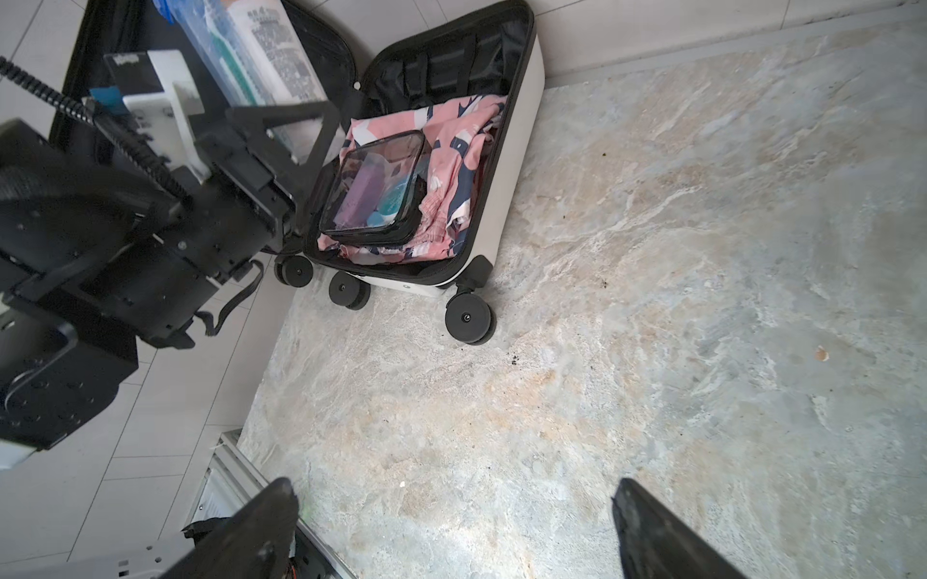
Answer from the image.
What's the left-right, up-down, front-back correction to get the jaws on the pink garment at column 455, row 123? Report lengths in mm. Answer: right: 16, up: 100, forward: 395
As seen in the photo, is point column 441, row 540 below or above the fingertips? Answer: below
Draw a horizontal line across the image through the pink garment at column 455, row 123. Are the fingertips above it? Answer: no
